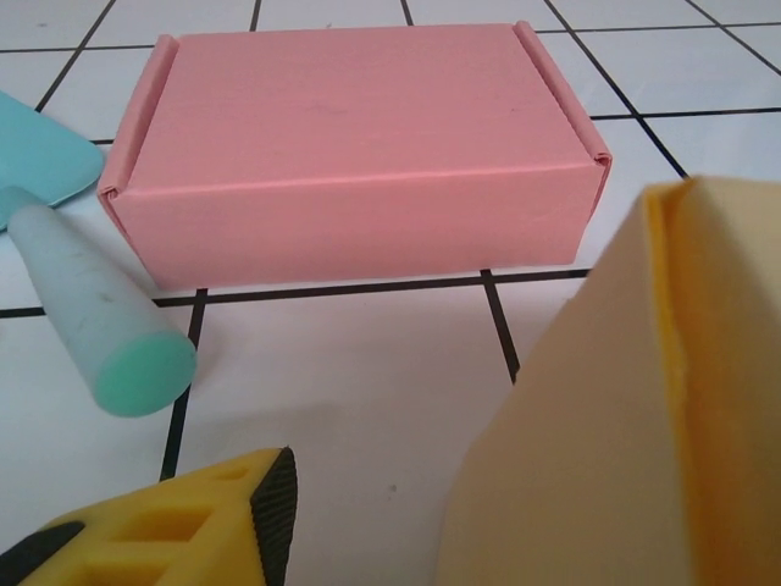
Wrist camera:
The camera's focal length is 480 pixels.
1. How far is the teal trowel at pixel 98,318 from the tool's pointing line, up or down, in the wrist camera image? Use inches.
up: 0.6 inches
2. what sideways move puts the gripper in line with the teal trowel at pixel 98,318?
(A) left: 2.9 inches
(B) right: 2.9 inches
(A) left: 2.9 inches
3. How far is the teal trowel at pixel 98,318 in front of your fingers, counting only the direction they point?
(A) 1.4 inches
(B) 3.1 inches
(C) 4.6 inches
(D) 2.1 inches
(A) 1.4 inches
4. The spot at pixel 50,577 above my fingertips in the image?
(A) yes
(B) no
(B) no
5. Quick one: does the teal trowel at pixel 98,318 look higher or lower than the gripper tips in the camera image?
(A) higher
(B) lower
(A) higher
